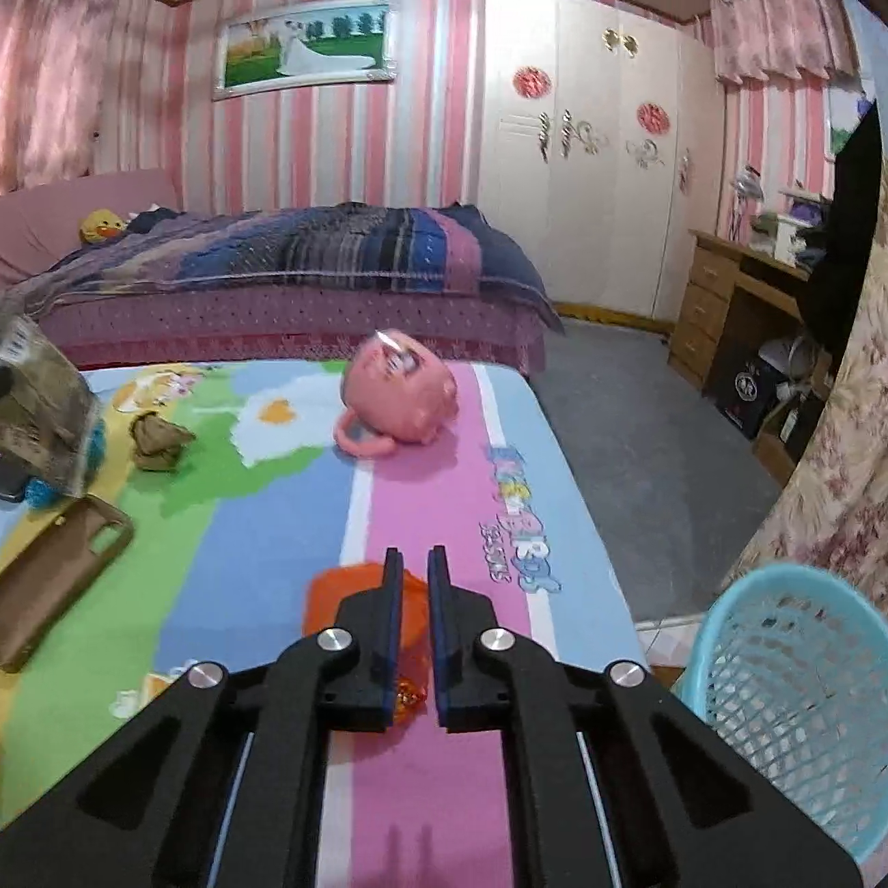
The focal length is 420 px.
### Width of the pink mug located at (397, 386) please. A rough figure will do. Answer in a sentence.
In reality, the pink mug located at (397, 386) is 9 cm wide.

